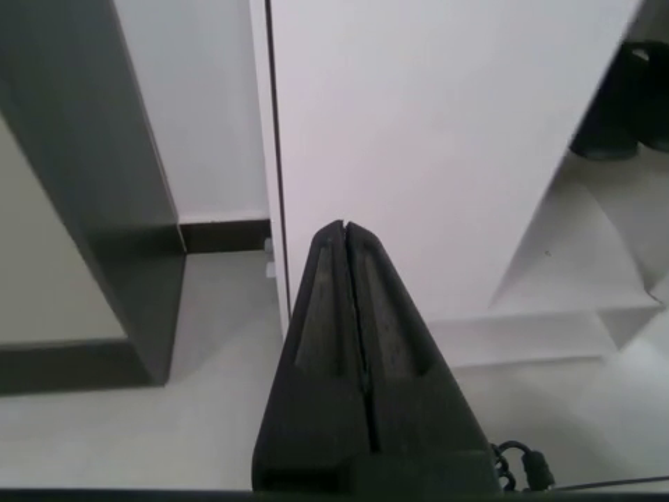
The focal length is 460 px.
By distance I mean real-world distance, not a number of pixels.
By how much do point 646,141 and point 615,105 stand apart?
0.055m

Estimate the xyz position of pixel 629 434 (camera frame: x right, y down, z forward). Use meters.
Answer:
(0.426, 0.266, 0.680)

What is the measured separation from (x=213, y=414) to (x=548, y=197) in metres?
0.635

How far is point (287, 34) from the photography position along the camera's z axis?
12.21 inches

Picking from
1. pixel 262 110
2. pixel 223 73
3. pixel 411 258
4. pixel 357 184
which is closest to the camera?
pixel 262 110

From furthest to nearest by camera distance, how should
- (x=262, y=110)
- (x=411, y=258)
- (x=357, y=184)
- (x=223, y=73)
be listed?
(x=223, y=73)
(x=411, y=258)
(x=357, y=184)
(x=262, y=110)

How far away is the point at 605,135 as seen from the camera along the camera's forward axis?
1.611 ft

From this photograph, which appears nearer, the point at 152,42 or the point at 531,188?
the point at 531,188

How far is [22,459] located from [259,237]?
1.638 ft

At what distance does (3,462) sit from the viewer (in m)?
0.604

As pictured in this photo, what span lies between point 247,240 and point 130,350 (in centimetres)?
32.7

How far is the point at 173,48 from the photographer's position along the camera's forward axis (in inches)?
23.44

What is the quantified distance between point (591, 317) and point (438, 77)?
582 millimetres

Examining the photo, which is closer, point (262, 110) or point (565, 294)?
point (262, 110)

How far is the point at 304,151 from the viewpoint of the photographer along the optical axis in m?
0.384

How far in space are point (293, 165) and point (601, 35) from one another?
0.250 m

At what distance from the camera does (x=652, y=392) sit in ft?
2.375

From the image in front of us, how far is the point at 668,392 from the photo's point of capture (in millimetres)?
725

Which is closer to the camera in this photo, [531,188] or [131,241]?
[531,188]

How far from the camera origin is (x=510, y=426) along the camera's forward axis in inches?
26.79

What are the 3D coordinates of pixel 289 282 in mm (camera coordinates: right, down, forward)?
(-52, 35, 512)

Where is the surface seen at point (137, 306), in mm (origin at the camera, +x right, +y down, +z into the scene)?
(-257, 71, 578)

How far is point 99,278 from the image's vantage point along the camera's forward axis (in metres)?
0.479
